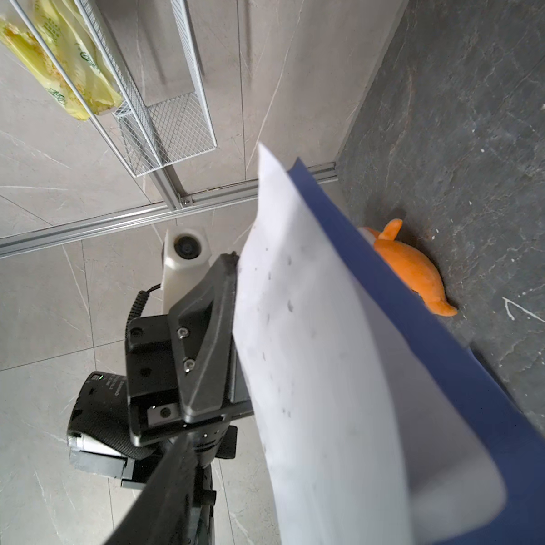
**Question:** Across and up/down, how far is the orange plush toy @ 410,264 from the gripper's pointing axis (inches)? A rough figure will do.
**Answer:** right 9 inches and down 4 inches

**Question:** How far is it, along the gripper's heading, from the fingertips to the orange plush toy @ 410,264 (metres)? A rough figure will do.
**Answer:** 0.35 metres

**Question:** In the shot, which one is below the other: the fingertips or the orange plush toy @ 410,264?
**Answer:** the fingertips

